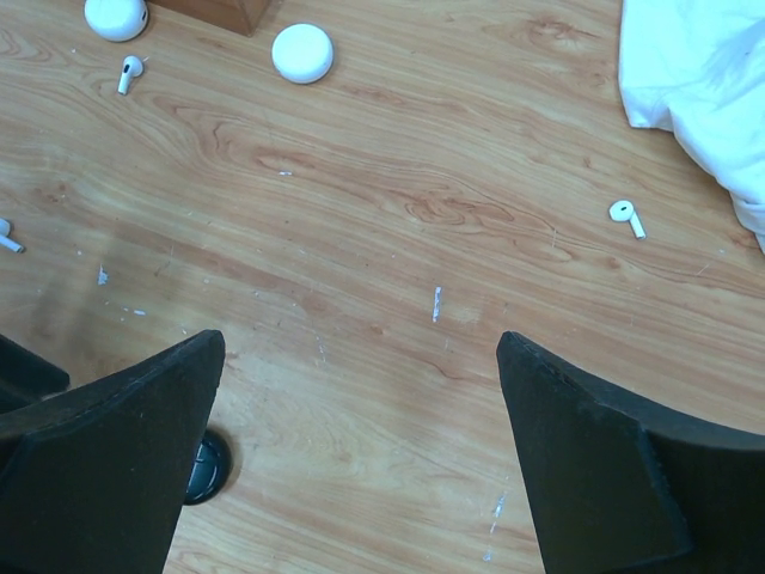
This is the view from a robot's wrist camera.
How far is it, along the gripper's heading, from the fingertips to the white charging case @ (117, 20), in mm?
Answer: Around 332 millimetres forward.
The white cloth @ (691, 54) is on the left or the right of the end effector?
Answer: right
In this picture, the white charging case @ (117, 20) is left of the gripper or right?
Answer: For the white charging case @ (117, 20), it's left.
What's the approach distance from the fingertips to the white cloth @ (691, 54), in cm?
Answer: I'd say 30.5 centimetres.
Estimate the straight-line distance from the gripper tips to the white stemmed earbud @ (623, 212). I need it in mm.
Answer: I estimate 283 millimetres.
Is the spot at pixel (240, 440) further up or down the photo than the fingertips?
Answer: In the photo, the spot at pixel (240, 440) appears further down.
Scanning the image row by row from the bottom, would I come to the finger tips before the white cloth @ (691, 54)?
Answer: Yes.
